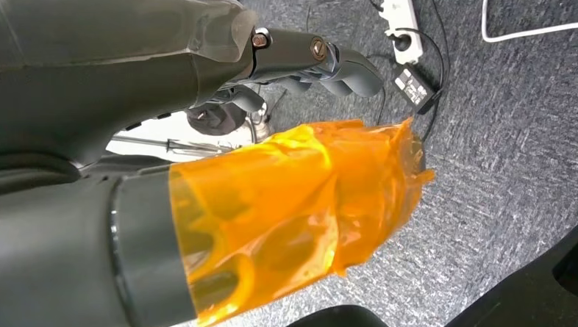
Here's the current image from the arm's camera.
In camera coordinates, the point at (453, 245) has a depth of 54.1 cm.
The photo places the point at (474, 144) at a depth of 53.2 cm.
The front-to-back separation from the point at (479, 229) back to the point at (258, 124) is 52.4 cm.
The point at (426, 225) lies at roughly 58.7 cm from the camera.
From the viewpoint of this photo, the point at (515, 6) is 50.6 cm away.
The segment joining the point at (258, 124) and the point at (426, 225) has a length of 62.2 cm.
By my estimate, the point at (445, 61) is 58.8 cm from the camera.
